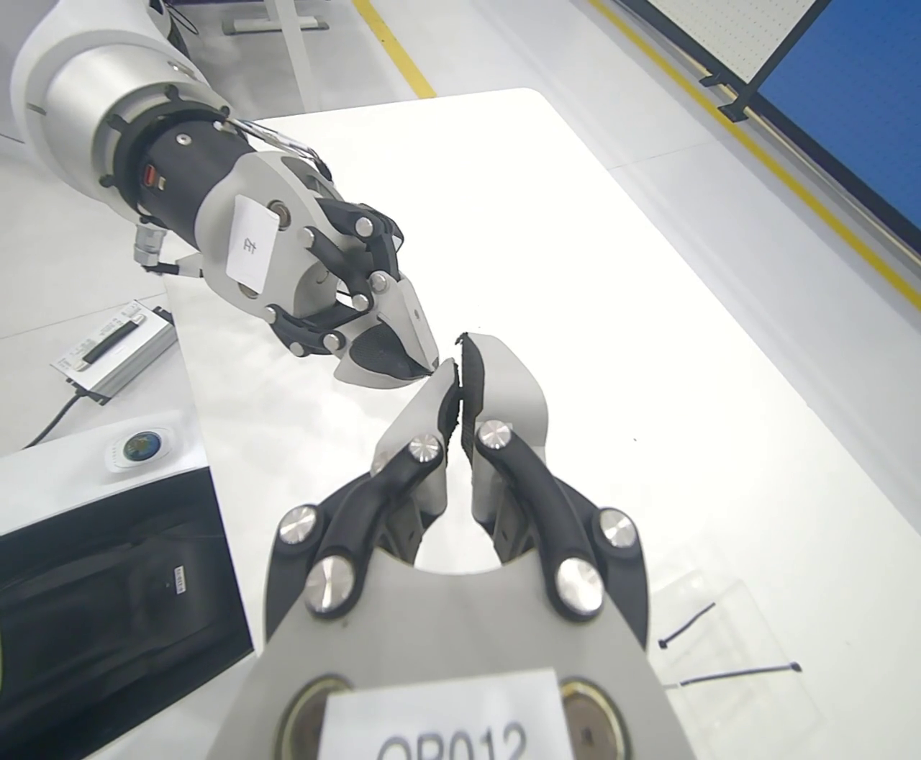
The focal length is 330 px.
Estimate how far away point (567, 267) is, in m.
0.41
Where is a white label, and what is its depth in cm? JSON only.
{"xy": [509, 716], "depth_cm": 4.2}
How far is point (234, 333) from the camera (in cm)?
30.8
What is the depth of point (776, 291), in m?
1.37
